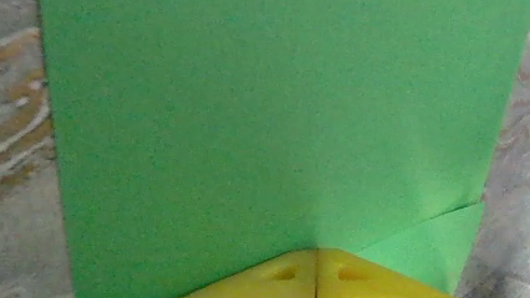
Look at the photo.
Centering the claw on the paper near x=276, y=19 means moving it 0 inches left and 2 inches up.
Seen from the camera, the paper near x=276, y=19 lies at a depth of 3 inches.
